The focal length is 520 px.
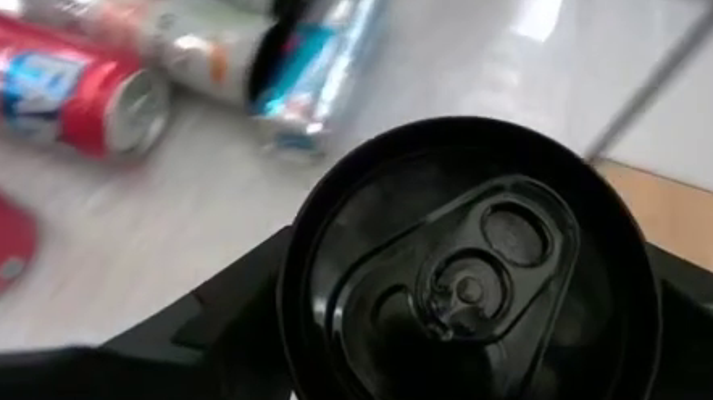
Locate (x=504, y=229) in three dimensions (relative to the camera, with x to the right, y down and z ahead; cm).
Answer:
(2.5, 0.5, 8.8)

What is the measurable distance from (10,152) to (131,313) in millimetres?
134

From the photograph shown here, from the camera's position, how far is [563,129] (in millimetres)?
347

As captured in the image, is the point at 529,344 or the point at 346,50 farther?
the point at 346,50

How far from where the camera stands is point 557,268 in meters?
0.085

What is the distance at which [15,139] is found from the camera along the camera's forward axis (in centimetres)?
34.3

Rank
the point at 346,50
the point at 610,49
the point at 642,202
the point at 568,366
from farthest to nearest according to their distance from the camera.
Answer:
the point at 610,49 → the point at 346,50 → the point at 642,202 → the point at 568,366

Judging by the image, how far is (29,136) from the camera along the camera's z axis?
11.71 inches

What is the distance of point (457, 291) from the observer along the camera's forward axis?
0.281 feet

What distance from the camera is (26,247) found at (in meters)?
0.295

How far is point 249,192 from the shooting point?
0.329m

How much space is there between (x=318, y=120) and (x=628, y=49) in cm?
25.0

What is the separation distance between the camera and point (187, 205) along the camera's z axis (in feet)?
1.070

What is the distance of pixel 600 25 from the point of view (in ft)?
1.256

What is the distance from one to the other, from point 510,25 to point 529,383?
13.83 inches

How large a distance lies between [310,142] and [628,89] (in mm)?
235

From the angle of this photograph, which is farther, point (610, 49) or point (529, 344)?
point (610, 49)

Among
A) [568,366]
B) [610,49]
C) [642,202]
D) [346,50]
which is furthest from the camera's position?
[610,49]

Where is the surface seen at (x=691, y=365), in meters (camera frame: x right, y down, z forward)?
(0.048, 0.024, 0.072)

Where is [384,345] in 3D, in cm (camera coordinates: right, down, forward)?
(0.5, 2.3, 8.5)

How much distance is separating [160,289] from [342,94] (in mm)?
151

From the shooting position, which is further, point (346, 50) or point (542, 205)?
point (346, 50)

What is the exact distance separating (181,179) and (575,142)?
256 millimetres
